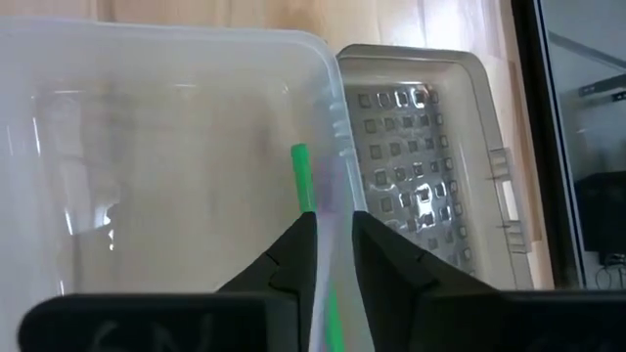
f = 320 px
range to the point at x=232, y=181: 0.160 metres
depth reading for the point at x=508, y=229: 0.229 metres
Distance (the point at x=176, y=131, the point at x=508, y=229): 0.229 metres
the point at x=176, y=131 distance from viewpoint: 0.150 metres
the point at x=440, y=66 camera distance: 0.228 metres
